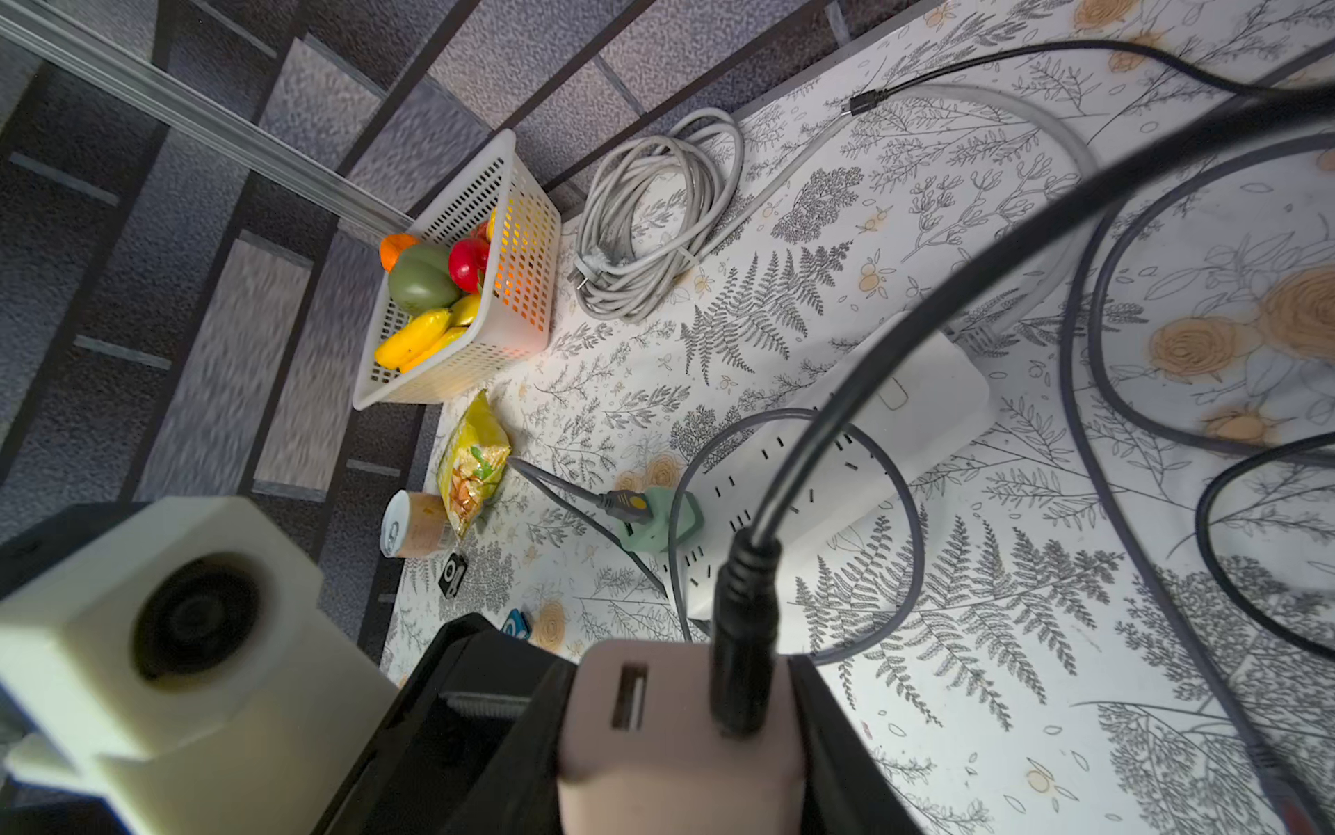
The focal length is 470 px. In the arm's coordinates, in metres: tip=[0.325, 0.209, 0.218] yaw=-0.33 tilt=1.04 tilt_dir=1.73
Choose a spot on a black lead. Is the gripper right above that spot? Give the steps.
Black lead: pixel (745, 634)
Spot straight below the gripper: (676, 687)
Offset right in the picture ≈ 0.027 m
Offset up in the picture ≈ 0.009 m
Picture right, in the arm's axes = (cos(yaw), sin(yaw)) = (cos(-0.33), sin(-0.33)) = (0.946, -0.324)
Picture up, in the arm's axes = (-sin(yaw), cos(yaw)) = (0.324, 0.946)
Move = offset right * picture right + offset up * picture up = 0.027 * (0.946, -0.324) + 0.009 * (0.324, 0.946) = (0.028, 0.000) m
New position = tip + move = (0.325, 0.209) + (0.028, 0.000) = (0.353, 0.209) m
Distance to move = sqrt(0.028^2 + 0.000^2) = 0.028 m
Lined up (within 0.02 m)? 0.028 >= 0.02, so no
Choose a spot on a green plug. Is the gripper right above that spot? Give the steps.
Green plug: pixel (660, 506)
Spot straight below the gripper: (676, 687)
Offset right in the picture ≈ -0.123 m
Offset up in the picture ≈ 0.077 m
Picture right, in the arm's axes = (cos(yaw), sin(yaw)) = (cos(-0.33), sin(-0.33)) = (0.946, -0.324)
Picture up, in the arm's axes = (-sin(yaw), cos(yaw)) = (0.324, 0.946)
Move = offset right * picture right + offset up * picture up = -0.123 * (0.946, -0.324) + 0.077 * (0.324, 0.946) = (-0.091, 0.113) m
New position = tip + move = (0.325, 0.209) + (-0.091, 0.113) = (0.234, 0.322) m
Distance to move = sqrt((-0.091)^2 + 0.113^2) = 0.145 m
Lined up (within 0.02 m)? 0.145 >= 0.02, so no
